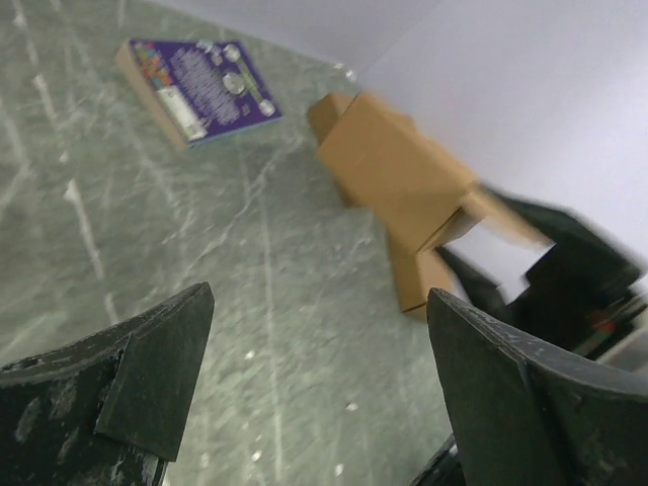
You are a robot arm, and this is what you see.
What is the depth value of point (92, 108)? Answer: 404 millimeters
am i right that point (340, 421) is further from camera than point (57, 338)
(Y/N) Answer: Y
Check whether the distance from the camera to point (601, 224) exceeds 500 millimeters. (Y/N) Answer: Y
